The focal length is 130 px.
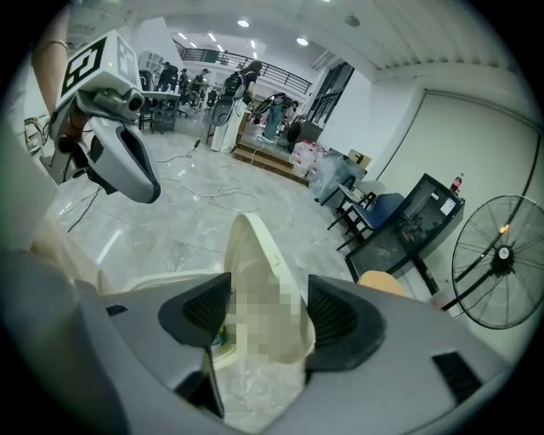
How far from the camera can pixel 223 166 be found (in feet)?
5.36

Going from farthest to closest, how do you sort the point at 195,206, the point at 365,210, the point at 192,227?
the point at 365,210 > the point at 195,206 > the point at 192,227

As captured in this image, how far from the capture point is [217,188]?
3.991 ft

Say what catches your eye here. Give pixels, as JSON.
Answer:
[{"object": "upright lid", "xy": [259, 255]}]

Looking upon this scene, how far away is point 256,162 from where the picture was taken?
2060 millimetres

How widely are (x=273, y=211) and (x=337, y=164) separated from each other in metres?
1.20

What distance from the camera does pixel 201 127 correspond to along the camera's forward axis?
211.2cm

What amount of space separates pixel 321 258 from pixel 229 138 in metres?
2.18

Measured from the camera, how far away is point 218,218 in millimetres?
939

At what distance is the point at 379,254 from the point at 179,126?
369.6cm

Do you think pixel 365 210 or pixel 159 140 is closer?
pixel 365 210

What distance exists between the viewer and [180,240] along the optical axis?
2.236 feet

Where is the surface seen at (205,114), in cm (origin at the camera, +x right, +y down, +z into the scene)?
(-130.3, -201.9, 203.1)

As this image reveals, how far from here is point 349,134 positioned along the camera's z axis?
6.991 ft

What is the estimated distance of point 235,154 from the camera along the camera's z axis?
77.54 inches

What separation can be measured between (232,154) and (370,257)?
2.42m

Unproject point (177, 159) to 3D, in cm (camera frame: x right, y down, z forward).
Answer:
(-115.9, -68.7, 132.5)

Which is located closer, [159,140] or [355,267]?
[355,267]
